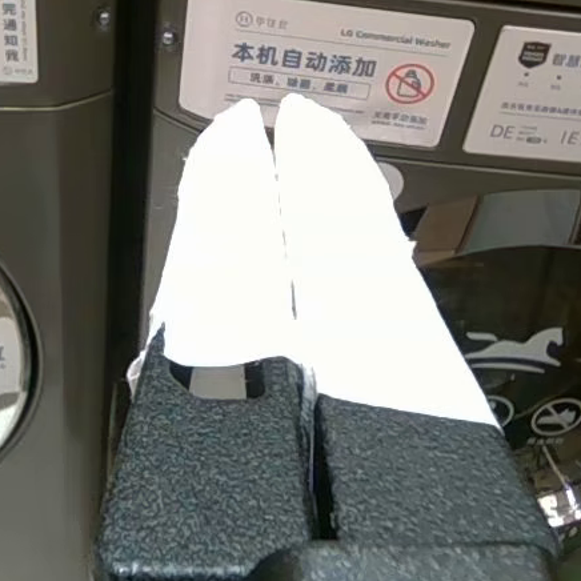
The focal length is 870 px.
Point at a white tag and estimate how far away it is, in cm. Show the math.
Pixel: (371, 61)
Edge pixels: (185, 47), (456, 86)
Size in the image = sqrt((456 - 185)^2 + (86 - 47)^2) = 274 px
Actual size: about 18.8 cm
Distance = focal length * actual size / size in the image = 870 * 18.8 / 274 = 59.7 cm
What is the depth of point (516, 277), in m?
0.723
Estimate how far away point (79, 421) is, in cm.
90.2
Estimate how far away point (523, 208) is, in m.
0.665
